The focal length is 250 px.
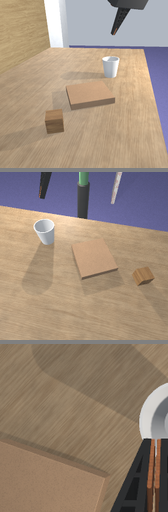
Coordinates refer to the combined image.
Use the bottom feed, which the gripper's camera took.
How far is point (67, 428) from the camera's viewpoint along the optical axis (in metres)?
0.38

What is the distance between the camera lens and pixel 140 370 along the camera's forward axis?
1.102 ft

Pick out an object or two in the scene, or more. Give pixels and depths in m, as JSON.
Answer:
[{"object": "box", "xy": [36, 509], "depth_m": 0.370}]

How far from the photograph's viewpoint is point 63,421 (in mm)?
383

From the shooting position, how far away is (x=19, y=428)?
0.41m

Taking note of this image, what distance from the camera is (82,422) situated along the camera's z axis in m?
0.37
